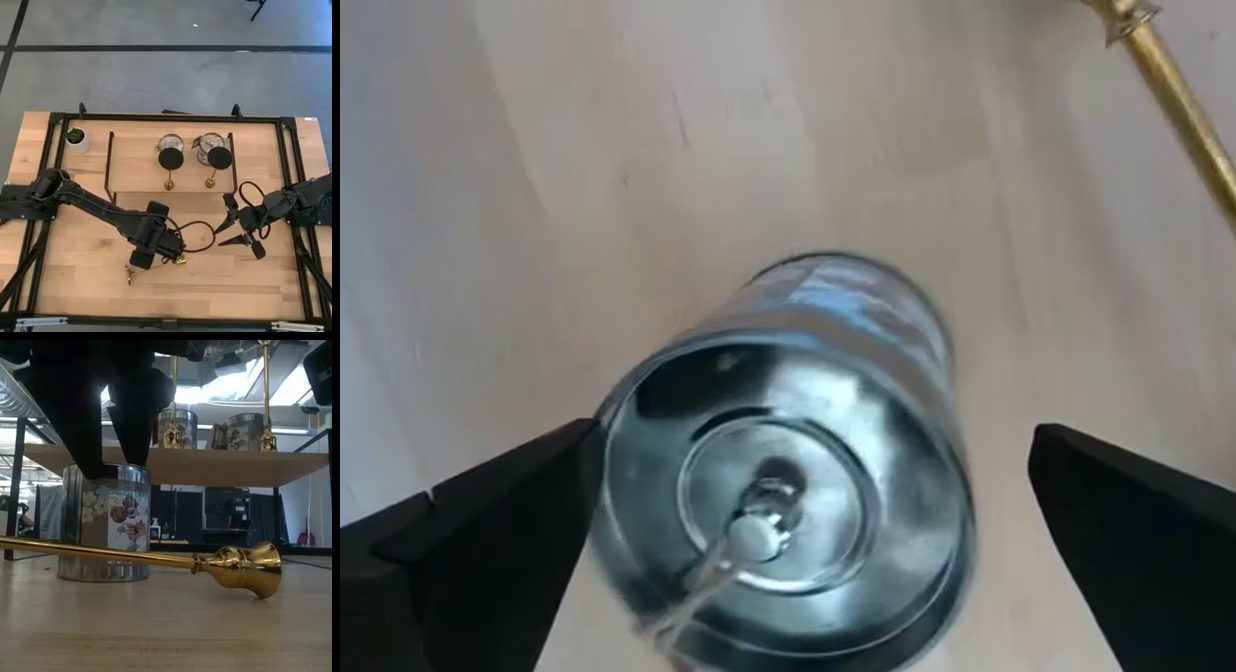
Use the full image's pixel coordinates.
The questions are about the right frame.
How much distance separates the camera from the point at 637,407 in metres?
0.11

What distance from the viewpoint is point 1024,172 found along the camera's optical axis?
0.17 m

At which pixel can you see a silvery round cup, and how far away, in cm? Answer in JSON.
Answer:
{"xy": [791, 475], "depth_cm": 10.9}

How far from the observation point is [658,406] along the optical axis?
0.11 m

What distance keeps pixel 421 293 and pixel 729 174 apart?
12.8 centimetres

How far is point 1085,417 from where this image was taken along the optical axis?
0.594 feet

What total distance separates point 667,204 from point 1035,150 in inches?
4.23

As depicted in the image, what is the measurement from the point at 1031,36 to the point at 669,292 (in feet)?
0.41

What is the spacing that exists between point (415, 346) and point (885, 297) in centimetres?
18.3

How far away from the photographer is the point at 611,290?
201 millimetres

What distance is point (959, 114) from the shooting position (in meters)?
0.17

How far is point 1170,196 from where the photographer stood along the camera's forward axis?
162 mm

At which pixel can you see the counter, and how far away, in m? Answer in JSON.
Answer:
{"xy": [437, 225], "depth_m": 0.208}

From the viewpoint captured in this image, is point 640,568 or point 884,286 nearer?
point 640,568

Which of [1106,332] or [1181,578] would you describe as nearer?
[1181,578]

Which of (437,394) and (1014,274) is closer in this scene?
(1014,274)

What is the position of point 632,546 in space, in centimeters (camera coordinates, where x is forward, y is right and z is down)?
(11.7, -3.1, 4.1)

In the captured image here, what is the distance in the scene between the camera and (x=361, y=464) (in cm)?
24.7

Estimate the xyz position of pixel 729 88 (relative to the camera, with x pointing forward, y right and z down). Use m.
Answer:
(0.176, -0.018, -0.072)
